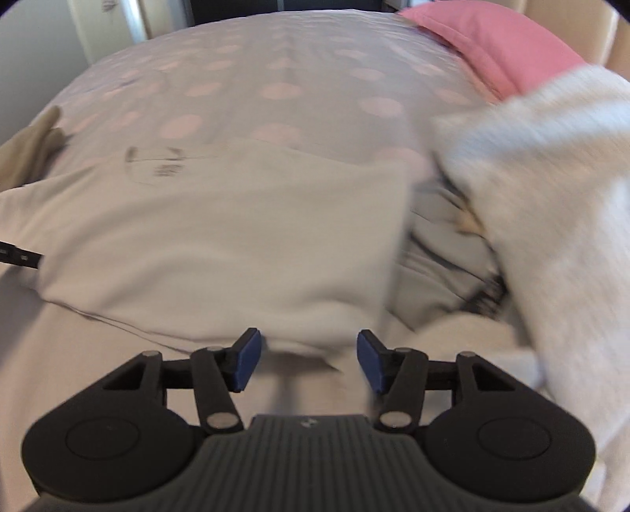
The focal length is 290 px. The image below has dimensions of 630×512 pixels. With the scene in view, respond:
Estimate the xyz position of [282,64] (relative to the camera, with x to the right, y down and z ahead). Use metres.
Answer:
(-0.066, -0.439, 0.526)

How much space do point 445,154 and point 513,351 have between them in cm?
23.4

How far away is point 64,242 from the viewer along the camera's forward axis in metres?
0.29

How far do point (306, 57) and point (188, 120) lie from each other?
12.91 inches

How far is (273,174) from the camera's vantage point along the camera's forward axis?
1.086ft

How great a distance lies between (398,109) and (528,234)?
0.33m

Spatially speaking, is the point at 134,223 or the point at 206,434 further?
the point at 134,223

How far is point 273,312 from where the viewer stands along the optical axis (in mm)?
240

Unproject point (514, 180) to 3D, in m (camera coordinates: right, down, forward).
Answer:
(0.199, -0.086, 0.233)

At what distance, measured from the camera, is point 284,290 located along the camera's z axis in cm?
25.0

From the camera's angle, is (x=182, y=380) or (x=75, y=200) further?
(x=75, y=200)

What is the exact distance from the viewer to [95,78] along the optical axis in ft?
2.22

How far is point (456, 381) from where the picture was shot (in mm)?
78

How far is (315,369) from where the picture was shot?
8.60 inches

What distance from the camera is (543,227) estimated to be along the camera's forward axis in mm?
169

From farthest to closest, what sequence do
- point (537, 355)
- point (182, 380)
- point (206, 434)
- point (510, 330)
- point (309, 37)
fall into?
point (309, 37) → point (510, 330) → point (537, 355) → point (182, 380) → point (206, 434)

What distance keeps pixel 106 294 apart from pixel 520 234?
1.270 feet

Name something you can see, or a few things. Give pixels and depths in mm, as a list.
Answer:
- sweatshirt [236, 244]: 280 mm
